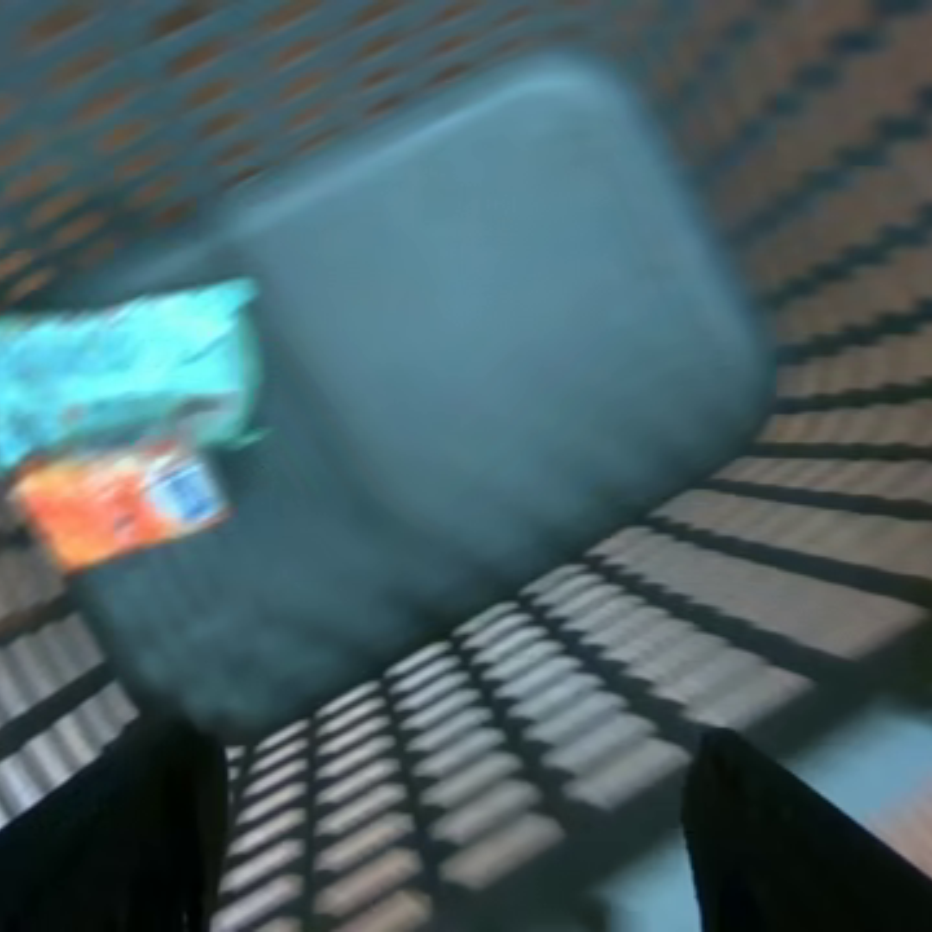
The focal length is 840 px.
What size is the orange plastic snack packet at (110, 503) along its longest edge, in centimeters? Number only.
7.5
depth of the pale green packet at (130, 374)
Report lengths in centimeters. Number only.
37.2
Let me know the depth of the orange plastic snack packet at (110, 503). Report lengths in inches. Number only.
13.8
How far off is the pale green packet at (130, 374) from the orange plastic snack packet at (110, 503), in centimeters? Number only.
6.0
